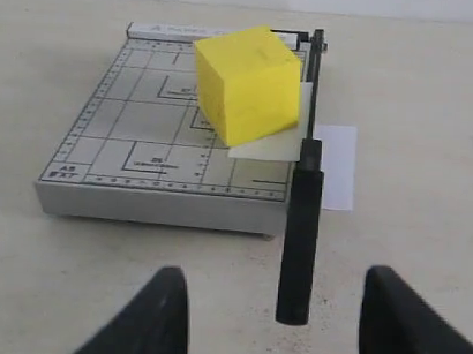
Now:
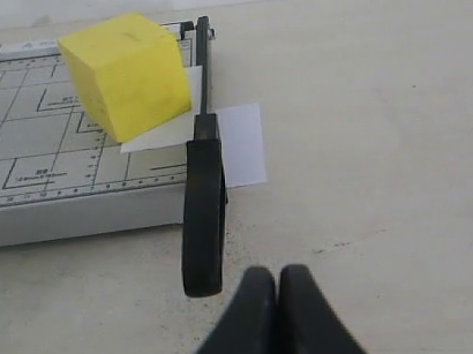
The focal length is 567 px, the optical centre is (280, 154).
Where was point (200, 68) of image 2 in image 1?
[310, 86]
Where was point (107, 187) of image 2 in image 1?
[213, 189]
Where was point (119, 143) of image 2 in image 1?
[227, 147]
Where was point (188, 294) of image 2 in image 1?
[278, 320]
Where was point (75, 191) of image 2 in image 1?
[184, 187]
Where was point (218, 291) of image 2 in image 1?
[304, 322]
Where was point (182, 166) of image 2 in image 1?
[282, 185]
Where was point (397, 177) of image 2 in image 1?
out of view
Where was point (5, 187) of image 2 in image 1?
[124, 168]
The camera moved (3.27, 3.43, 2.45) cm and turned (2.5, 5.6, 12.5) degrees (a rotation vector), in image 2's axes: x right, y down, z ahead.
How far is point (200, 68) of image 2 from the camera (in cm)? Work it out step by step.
Same point in image 1: (310, 86)
Lens distortion: small
Without the rotation = (310, 86) rotated by (-2.5, -5.6, -12.5) degrees = (242, 112)
Parallax in y = 112 − 68 = 44 px
Pixels from centre = 112 − 154 = -42 px
Depth = (focal length × move down − pixels from centre × move ahead) ÷ parallax = (567 × 3.43 − (-42) × 2.45) ÷ 44 = (1944.81 − (-102.9)) ÷ 44 = 2047.71 ÷ 44 = 46.5 cm
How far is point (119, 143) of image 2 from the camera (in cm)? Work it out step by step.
Same point in image 1: (227, 147)
Lens distortion: small
Without the rotation = (227, 147) rotated by (-2.5, -5.6, -12.5) degrees = (173, 190)
Parallax in x = 173 − 119 = 54 px
Pixels from centre = 173 − 280 = -107 px
Depth = (focal length × move right − pixels from centre × move ahead) ÷ parallax = (567 × 3.27 − (-107) × 2.45) ÷ 54 = (1854.09 − (-262.15)) ÷ 54 = 2116.24 ÷ 54 = 39.2 cm
